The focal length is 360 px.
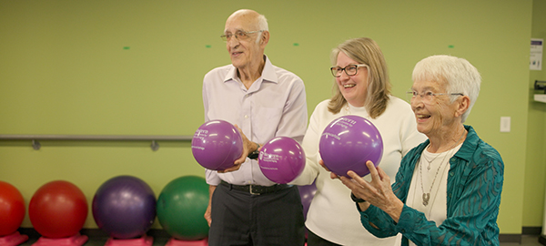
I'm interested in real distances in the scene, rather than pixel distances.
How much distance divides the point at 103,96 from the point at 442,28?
12.2ft

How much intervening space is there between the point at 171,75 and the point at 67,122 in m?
1.22

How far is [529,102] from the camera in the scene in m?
4.03

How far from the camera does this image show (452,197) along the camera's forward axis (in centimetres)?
121

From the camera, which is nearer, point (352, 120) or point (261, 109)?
point (352, 120)

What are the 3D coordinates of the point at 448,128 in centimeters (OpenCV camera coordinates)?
(63, 2, 130)

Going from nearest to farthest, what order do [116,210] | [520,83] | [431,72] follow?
[431,72], [116,210], [520,83]

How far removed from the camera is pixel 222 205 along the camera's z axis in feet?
6.32

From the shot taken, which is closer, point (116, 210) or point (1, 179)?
point (116, 210)

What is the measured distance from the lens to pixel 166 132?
391 cm

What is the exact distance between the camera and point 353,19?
3895 millimetres

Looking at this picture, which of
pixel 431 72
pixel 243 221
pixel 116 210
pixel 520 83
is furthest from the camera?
pixel 520 83

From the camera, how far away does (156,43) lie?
3.87 meters

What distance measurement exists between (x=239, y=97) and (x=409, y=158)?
961 mm

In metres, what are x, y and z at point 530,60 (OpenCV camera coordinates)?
(2.84, -0.69, 4.00)

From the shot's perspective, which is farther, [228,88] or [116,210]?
[116,210]

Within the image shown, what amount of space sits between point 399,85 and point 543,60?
5.45ft

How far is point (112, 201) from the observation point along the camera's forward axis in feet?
10.9

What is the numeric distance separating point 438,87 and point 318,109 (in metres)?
0.73

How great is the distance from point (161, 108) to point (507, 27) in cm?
380

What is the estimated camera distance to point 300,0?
3869mm

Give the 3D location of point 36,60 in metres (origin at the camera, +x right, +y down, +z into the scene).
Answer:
(-2.52, -0.67, 3.87)

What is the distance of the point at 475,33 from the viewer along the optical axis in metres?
3.90
